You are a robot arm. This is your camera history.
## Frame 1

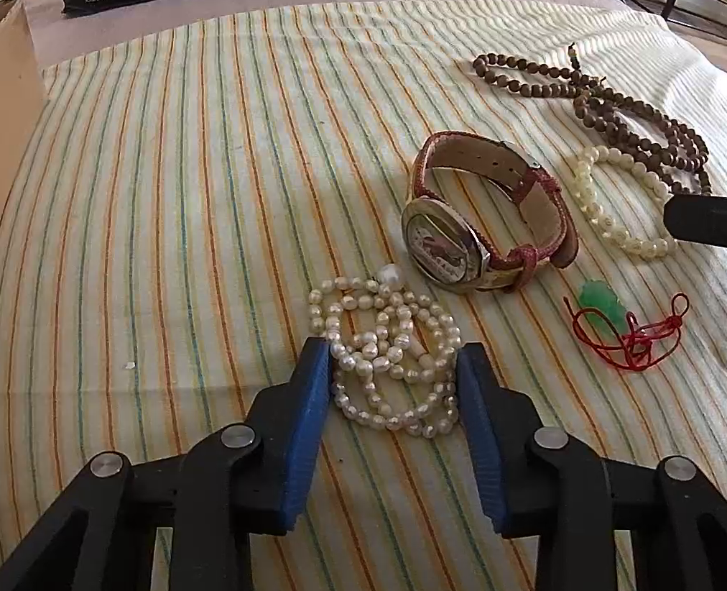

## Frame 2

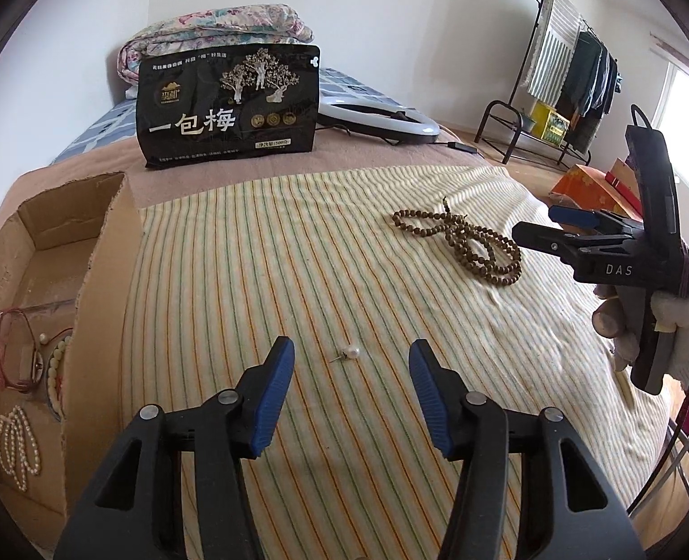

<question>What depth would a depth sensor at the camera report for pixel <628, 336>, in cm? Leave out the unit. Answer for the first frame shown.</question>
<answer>13.3</answer>
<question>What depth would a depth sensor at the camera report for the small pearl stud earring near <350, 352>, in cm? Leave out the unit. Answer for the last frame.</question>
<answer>16.4</answer>
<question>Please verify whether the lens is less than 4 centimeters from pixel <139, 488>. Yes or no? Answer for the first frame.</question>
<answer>No</answer>
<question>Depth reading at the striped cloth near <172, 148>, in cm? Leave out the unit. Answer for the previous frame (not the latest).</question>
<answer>16.3</answer>
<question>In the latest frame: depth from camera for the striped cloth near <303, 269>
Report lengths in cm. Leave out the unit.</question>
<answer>20.2</answer>
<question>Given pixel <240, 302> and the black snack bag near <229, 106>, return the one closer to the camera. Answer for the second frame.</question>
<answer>pixel <240, 302></answer>
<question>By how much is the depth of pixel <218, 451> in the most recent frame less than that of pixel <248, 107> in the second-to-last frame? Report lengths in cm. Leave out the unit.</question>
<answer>12.8</answer>
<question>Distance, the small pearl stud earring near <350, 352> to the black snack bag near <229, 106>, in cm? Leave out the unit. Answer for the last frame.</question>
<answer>31.1</answer>
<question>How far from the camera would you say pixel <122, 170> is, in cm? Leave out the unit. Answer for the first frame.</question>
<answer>15.5</answer>
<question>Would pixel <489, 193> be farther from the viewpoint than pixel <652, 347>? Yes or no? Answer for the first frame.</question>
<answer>Yes</answer>
